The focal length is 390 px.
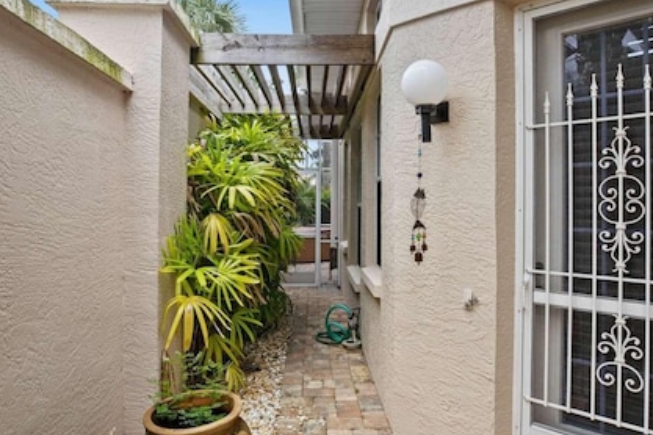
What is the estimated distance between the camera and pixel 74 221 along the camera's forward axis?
3.16 metres

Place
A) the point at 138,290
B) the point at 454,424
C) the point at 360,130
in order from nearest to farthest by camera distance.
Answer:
the point at 454,424, the point at 138,290, the point at 360,130

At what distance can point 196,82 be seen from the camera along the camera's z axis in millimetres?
5379

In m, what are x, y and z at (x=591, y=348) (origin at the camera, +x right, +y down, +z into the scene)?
(2.02, 1.00, 2.90)

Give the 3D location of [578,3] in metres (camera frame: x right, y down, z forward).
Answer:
(1.91, -1.60, 3.04)

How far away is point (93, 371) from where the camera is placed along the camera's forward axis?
10.9 feet

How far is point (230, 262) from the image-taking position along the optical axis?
4.36m

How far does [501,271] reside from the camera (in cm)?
317

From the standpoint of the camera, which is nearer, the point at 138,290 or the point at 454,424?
the point at 454,424

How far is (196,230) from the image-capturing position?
4.46 metres

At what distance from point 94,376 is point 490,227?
356 centimetres

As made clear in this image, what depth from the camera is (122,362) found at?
3.81 meters

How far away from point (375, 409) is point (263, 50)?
4389mm

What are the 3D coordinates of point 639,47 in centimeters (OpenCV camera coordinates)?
(223, -120, 284)

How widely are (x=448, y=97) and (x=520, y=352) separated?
2.23 m

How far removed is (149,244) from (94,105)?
1328 mm

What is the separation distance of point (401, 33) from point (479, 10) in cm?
76

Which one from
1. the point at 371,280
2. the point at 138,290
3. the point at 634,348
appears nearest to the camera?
the point at 634,348

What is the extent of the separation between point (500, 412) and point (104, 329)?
3.48m

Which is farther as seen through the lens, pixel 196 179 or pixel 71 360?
pixel 196 179

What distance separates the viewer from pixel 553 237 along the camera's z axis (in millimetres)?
3120

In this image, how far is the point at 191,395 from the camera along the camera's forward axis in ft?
10.9

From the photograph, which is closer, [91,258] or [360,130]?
[91,258]
